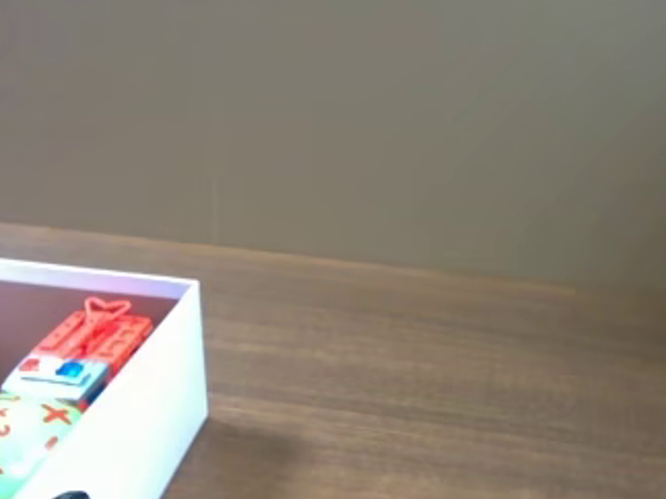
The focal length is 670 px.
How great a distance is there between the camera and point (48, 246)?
65.6 centimetres

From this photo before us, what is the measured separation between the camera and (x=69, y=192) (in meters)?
0.679

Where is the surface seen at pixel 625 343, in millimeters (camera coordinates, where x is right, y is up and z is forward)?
(237, -76, 511)

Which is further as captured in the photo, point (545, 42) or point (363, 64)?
point (363, 64)

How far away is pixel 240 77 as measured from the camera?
1.971 ft

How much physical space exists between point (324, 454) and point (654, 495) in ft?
0.631

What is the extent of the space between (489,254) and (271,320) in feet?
0.715

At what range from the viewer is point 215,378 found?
1.510ft

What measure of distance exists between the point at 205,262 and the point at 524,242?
0.294 meters

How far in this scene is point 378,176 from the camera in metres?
0.611

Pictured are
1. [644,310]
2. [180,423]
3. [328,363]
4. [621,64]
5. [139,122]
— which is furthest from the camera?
[139,122]

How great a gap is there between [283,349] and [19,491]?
0.822 ft

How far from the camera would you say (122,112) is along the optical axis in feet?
2.084

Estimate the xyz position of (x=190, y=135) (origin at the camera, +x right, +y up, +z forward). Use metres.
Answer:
(-0.124, 0.102, 0.631)

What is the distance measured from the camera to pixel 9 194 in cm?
69.3

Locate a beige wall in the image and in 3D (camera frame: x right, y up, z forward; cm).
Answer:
(444, 79), at (9.6, 14.4, 56.5)

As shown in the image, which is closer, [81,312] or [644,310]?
[81,312]

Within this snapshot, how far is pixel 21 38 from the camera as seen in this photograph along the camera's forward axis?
62.6 cm
